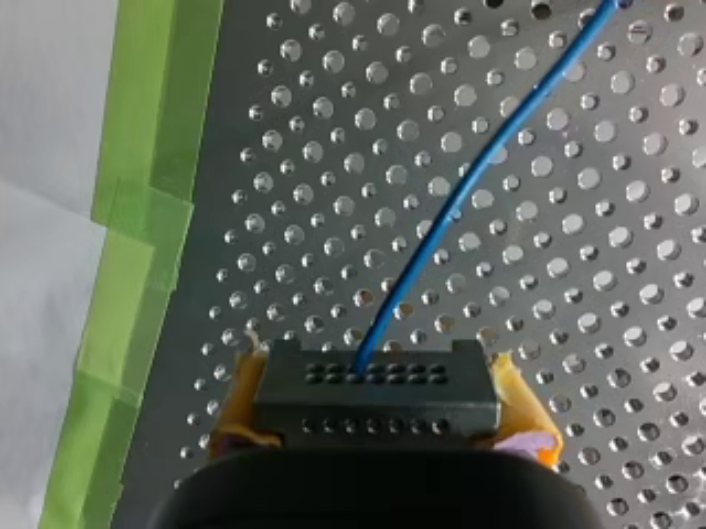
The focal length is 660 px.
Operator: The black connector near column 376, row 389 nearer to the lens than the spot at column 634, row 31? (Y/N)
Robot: Y.
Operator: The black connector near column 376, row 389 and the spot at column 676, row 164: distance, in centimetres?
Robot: Approximately 21.3 centimetres.
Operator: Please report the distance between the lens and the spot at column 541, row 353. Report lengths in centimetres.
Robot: Approximately 30.0 centimetres.
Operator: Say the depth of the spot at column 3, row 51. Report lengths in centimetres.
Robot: Approximately 33.2 centimetres.
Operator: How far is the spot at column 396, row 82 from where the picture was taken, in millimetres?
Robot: Approximately 291 millimetres.
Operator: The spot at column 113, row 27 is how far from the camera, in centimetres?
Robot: Approximately 31.5 centimetres.
